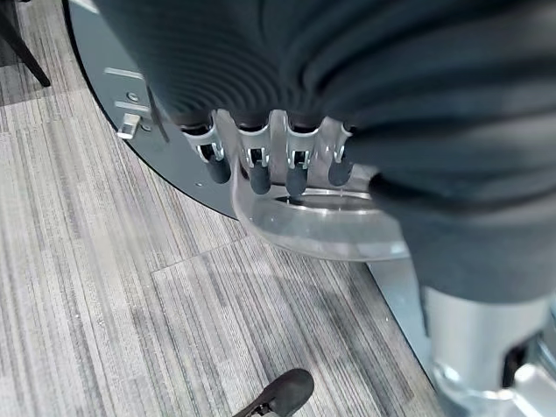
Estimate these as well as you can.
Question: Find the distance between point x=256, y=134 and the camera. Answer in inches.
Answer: About 5.1 inches.

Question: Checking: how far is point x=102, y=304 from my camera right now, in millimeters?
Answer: Maybe 517 millimeters.

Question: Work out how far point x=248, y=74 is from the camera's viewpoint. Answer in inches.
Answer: Somewhere near 2.6 inches.

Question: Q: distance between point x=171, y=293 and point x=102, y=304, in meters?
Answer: Roughly 0.123 meters.

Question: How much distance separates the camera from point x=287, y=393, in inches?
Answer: That's 18.6 inches.

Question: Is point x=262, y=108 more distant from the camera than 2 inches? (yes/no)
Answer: Yes.

